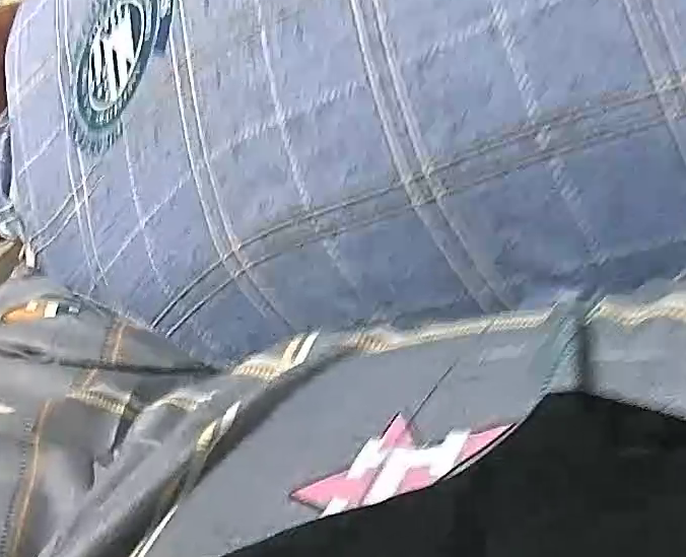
Tell me the distance from the viewpoint to point 612,378. Report lengths in meters. Roughly is fine.
=> 0.23 metres, roughly.
How far apart, point to point, are point 592,317 and point 161,361, in meters? Roughly is fine.
=> About 0.35 metres, straight-line.
Judging by depth only, is point 161,361 nearer to the viewer than point 592,317? True or false?
=> false
Of point 400,163 and point 79,254, is the latter farther from the camera? True or false?
=> true
Say which is more distant from the camera: point 194,533 or point 538,394.
=> Point 194,533 is farther.
